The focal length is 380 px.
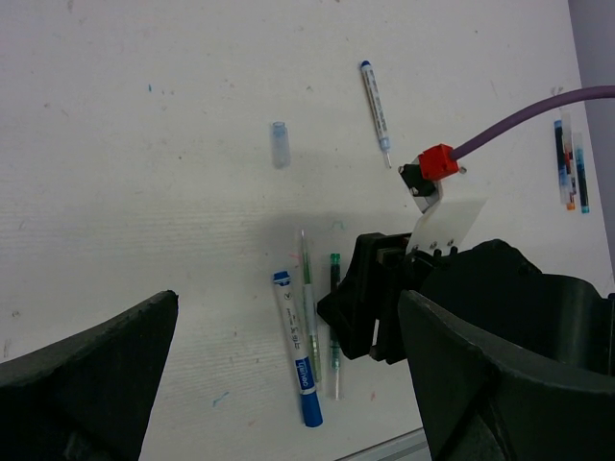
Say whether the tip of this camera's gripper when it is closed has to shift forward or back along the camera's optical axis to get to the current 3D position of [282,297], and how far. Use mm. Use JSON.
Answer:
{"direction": "forward", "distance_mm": 190}

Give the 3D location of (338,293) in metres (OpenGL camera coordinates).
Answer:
(0.022, -0.051, -0.322)

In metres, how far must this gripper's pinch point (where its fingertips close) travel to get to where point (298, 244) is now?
0.22

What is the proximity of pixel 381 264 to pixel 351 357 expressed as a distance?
8.3cm

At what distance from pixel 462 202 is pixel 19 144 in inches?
12.49

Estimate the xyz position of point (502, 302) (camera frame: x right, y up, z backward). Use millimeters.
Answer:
(78, -28, -154)

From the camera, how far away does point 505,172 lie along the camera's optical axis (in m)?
0.54

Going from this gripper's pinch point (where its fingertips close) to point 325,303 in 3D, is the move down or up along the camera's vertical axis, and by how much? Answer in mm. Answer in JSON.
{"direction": "down", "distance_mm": 40}

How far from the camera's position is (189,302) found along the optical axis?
31.0 centimetres

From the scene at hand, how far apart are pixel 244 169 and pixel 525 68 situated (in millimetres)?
515

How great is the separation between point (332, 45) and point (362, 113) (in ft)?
0.27

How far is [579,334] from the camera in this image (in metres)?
0.13

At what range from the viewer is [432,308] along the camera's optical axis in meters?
0.12

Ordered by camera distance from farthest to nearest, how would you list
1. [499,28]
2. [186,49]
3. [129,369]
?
[499,28] > [186,49] > [129,369]

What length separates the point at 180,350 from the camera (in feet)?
0.99

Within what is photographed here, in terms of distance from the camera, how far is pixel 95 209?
0.937 ft

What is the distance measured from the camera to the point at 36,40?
11.04 inches

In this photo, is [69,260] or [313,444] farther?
[313,444]

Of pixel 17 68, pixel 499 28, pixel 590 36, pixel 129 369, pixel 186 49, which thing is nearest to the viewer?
pixel 129 369

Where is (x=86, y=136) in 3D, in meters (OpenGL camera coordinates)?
(-0.176, 0.075, -0.289)

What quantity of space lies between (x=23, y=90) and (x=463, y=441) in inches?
13.64

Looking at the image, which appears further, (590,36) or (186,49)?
(590,36)

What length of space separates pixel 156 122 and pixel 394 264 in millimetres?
228

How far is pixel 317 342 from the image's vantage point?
0.36m

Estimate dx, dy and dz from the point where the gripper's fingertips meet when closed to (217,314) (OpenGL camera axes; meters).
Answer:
(-0.074, -0.045, -0.172)

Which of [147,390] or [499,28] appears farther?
[499,28]

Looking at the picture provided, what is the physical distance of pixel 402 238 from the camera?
0.28 meters
